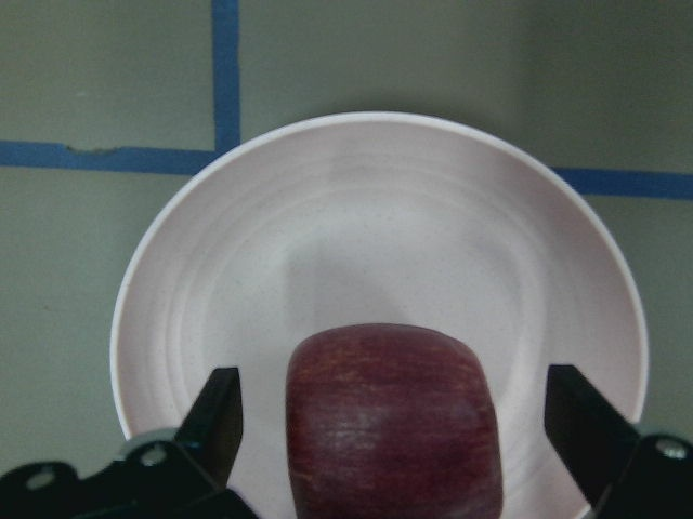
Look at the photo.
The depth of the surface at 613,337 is 187 millimetres.
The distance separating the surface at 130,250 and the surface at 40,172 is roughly 45 millimetres.
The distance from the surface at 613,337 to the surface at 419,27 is 134 millimetres.
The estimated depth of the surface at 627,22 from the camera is 181 millimetres.
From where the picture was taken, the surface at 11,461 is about 231 millimetres away.
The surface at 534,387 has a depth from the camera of 210 millimetres.
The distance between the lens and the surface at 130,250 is 205 millimetres.
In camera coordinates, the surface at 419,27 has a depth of 183 millimetres.
